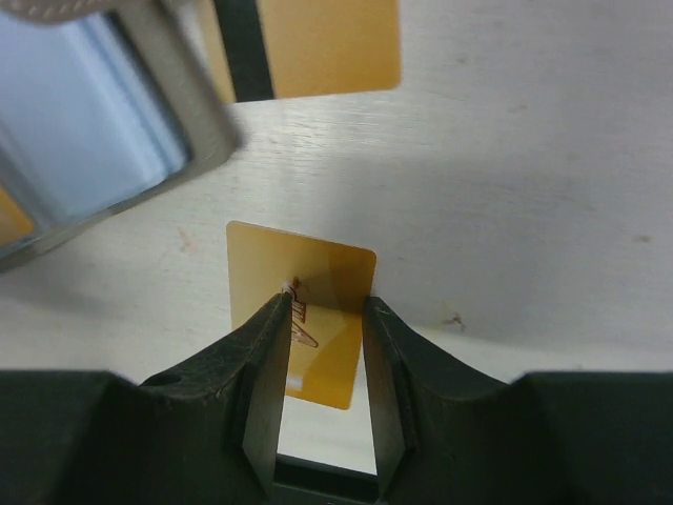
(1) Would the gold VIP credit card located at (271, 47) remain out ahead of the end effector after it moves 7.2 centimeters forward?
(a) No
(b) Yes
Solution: a
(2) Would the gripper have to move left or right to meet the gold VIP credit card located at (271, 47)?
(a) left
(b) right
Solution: a
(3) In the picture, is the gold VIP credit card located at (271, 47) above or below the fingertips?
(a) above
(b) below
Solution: a
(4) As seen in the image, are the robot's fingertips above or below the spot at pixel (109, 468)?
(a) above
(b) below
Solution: a
